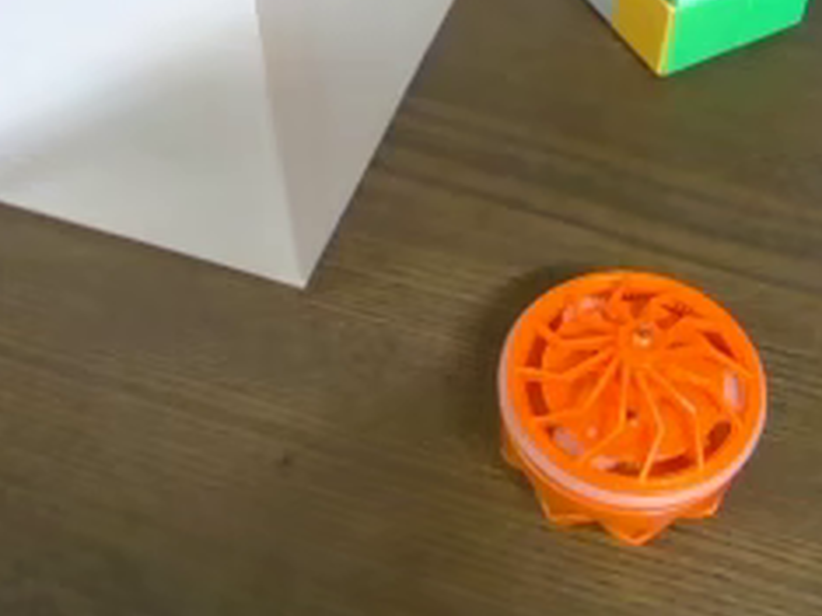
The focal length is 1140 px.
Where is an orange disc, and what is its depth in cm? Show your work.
Position in the image: (627, 362)
Opposite edges: (501, 407), (764, 407)
Size in the image = 764 - 501 = 263 px
True size: about 5.1 cm
Distance = focal length * true size / size in the image = 1140 * 5.1 / 263 = 22.1 cm
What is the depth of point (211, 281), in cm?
26.2
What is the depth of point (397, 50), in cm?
28.5
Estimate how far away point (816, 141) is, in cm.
29.7
